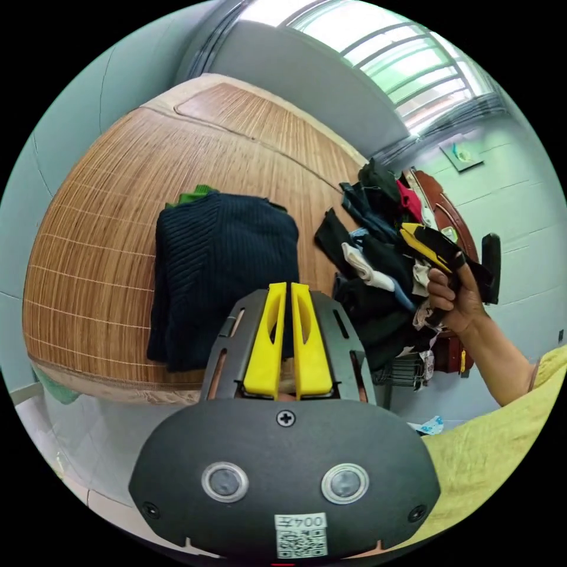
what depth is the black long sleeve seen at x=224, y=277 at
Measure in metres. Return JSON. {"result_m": 0.230}
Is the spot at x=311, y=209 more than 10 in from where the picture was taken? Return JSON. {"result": true}
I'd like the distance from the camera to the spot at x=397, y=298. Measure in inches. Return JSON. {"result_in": 20.4}
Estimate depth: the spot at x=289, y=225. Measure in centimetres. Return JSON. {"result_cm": 31.0}
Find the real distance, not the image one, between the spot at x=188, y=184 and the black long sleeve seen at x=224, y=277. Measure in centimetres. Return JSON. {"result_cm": 25.3}
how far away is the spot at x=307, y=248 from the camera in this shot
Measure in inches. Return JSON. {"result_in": 17.2}
